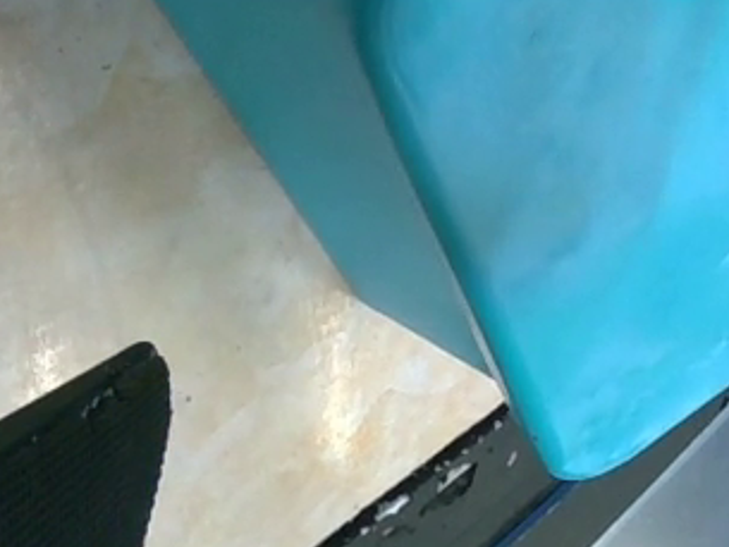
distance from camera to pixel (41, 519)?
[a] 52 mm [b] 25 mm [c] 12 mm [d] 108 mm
[d] 108 mm

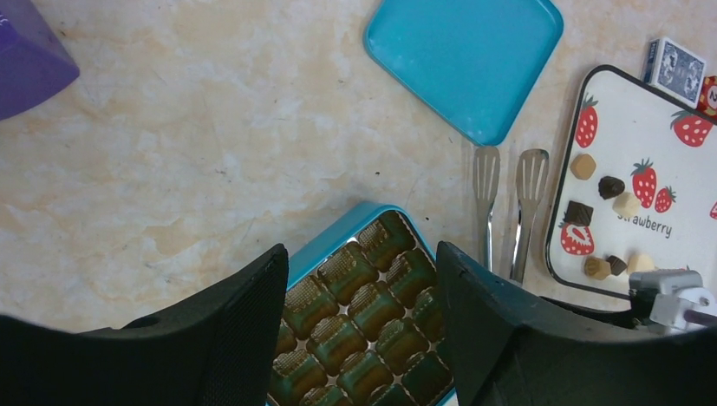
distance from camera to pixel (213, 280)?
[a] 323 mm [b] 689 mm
[a] 323 mm

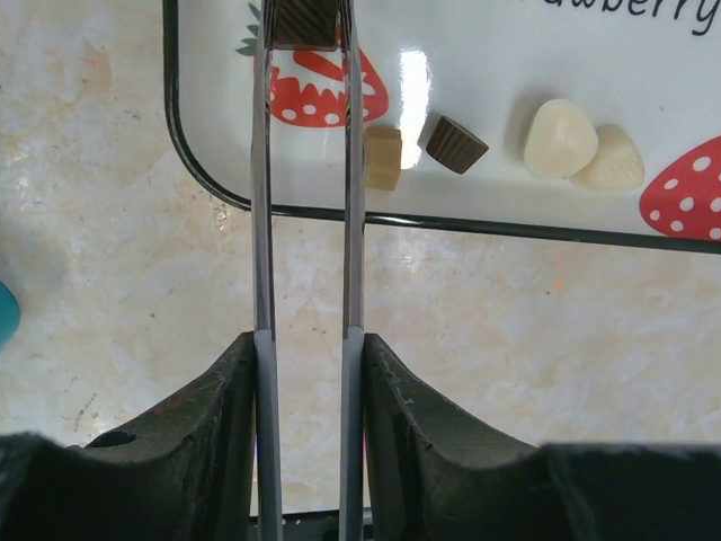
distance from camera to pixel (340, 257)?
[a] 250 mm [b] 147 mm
[a] 250 mm

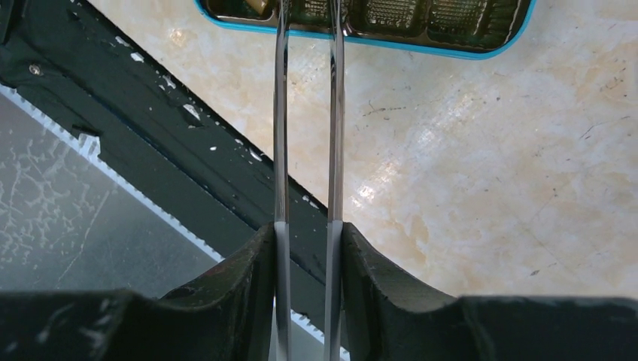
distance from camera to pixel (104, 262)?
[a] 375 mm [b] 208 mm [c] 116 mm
[a] 375 mm

